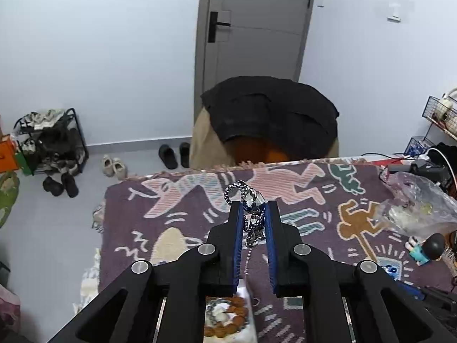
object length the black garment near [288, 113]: 49.4 cm.
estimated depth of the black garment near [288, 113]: 72.9 cm.
